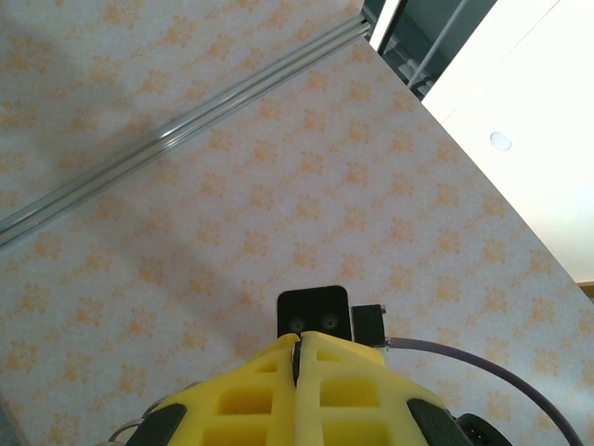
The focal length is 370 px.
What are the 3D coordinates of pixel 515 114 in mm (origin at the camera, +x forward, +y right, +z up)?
(1983, 1223, 598)

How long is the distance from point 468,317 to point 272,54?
0.633m

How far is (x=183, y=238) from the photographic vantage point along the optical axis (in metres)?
0.680

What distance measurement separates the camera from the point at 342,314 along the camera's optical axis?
0.665ft

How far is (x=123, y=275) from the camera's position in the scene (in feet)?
2.150

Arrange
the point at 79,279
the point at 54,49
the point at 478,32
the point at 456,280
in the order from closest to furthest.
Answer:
1. the point at 54,49
2. the point at 79,279
3. the point at 456,280
4. the point at 478,32

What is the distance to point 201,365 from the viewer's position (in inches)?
24.95

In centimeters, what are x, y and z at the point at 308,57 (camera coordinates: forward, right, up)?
(76.4, 3.4, 35.0)

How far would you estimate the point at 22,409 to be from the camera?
0.593m

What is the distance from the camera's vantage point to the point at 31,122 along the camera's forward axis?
1.626ft

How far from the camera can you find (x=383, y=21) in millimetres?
2325

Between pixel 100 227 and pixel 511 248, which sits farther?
pixel 511 248

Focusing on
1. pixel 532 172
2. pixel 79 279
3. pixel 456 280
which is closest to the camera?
pixel 79 279

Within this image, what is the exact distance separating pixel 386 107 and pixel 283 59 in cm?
23.9

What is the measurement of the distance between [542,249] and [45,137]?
903 mm

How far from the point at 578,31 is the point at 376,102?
137.7cm

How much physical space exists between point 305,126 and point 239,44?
0.205m

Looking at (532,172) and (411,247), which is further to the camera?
(532,172)

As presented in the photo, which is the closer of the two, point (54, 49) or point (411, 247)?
point (54, 49)

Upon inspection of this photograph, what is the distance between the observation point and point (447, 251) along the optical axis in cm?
71.4

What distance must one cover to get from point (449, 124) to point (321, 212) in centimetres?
205.9

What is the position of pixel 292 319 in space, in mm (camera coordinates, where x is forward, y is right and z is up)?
(206, 0, -54)

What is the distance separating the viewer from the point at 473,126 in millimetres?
2255
